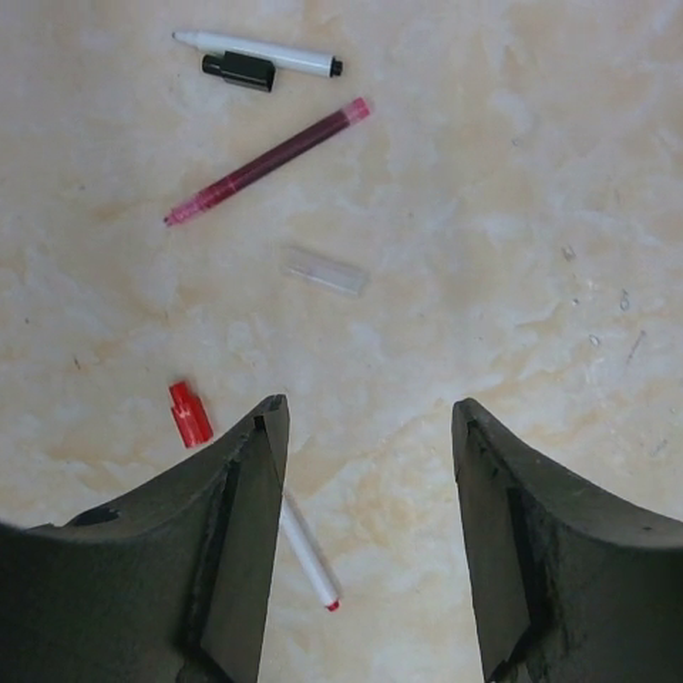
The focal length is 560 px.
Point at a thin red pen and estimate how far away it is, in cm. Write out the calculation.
Location: (356, 110)
Edges: (165, 224), (366, 105)
Size in pixels = √((366 - 165)² + (224 - 105)²) = 234 px
Actual size ≈ 11.7 cm
Depth = focal length · actual size / size in pixels = 560 · 11.7 / 234 = 28.0 cm
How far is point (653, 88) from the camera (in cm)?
27.2
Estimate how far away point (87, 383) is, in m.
0.297
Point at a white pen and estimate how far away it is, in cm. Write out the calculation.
Location: (325, 64)
Edges: (173, 37), (341, 67)
Size in pixels = √((341 - 173)² + (67 - 37)²) = 171 px
Actual size ≈ 8.5 cm
Depth = focal length · actual size / size in pixels = 560 · 8.5 / 171 = 27.8 cm
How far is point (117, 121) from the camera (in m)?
0.281
